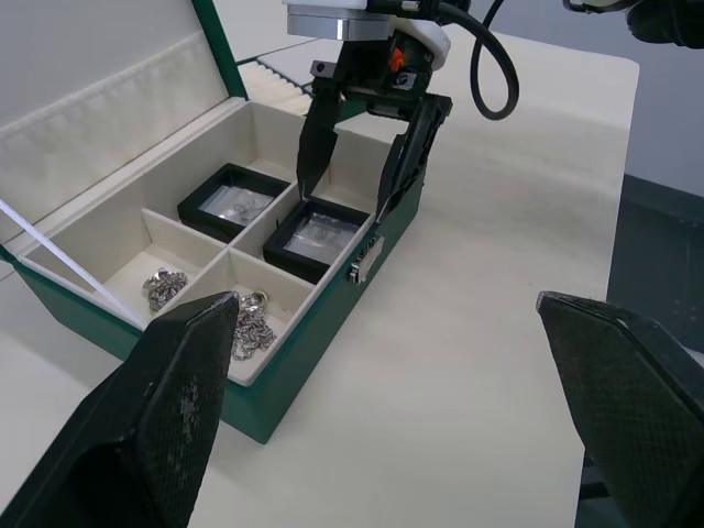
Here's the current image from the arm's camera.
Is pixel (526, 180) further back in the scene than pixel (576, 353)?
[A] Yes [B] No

[A]

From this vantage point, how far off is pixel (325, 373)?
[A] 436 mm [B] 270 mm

[B]

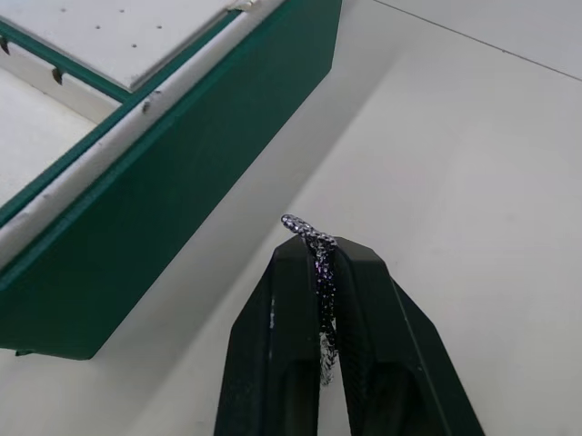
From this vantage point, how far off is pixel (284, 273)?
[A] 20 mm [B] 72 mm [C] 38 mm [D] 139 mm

[B]

